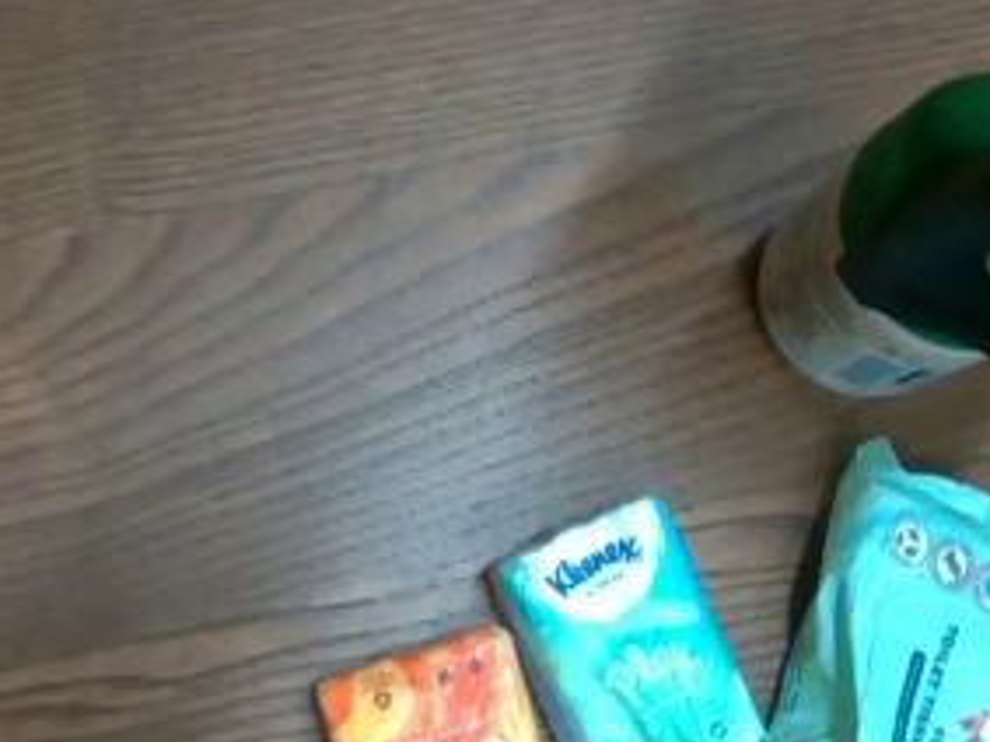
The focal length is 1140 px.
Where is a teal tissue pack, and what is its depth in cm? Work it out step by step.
Position in the image: (603, 596)
Endpoints: (540, 692), (714, 618)
Apparent span = √((714 − 540)² + (692 − 618)²) = 189 px
Real span ≈ 5.0 cm
Distance = focal length × real span / apparent span = 1140 × 5.0 / 189 = 30.2 cm
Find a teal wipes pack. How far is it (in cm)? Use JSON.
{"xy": [921, 666], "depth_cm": 31.4}
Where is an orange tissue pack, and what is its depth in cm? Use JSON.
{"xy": [432, 719], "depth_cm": 29.3}
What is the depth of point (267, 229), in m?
0.341
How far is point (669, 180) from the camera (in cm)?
35.5
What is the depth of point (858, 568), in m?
0.317
